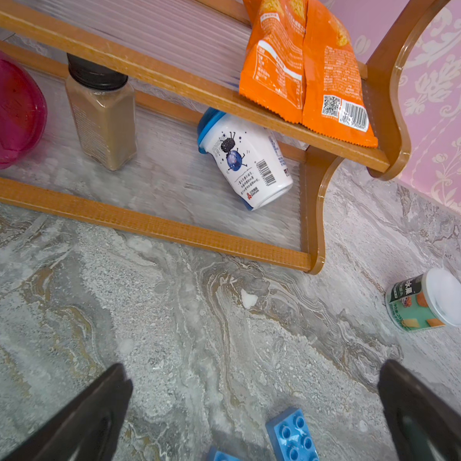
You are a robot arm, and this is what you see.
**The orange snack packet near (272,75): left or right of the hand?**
right

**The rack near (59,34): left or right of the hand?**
left

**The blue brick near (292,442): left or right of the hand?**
right

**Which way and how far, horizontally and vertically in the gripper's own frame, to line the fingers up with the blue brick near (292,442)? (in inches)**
1.3 inches to the right, 6.9 inches down

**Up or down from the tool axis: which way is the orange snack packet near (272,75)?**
up

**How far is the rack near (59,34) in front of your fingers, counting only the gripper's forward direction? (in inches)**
5.1 inches

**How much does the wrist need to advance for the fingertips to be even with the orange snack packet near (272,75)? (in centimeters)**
14.9 centimeters

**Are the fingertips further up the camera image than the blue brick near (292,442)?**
yes

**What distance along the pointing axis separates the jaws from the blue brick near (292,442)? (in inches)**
2.4 inches

